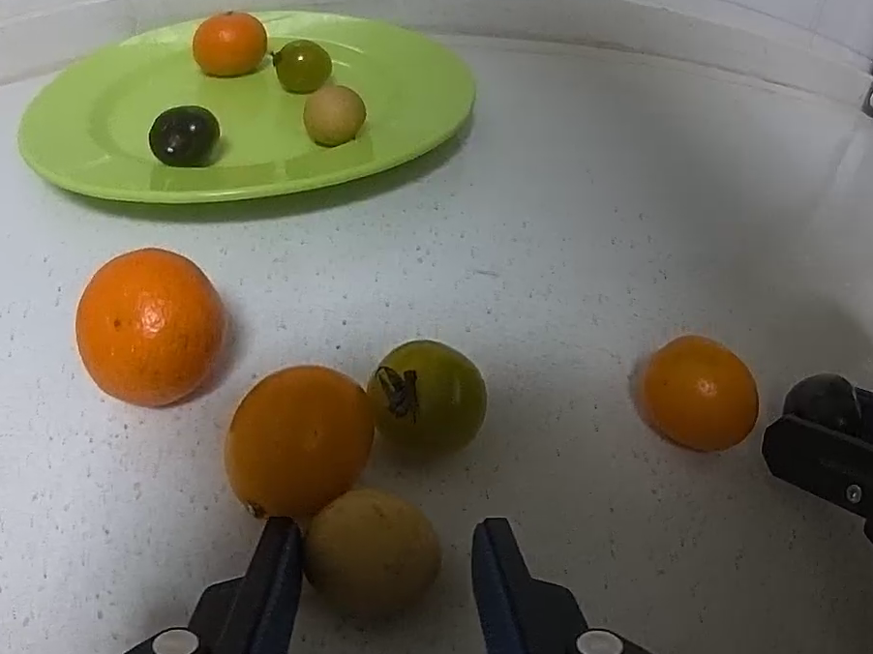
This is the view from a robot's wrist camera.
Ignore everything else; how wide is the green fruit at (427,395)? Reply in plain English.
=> Roughly 27 mm.
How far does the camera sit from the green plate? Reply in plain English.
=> About 243 mm.
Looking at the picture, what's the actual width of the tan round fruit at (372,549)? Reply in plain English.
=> Somewhere near 27 mm.
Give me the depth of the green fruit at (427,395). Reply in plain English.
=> Its depth is about 136 mm.
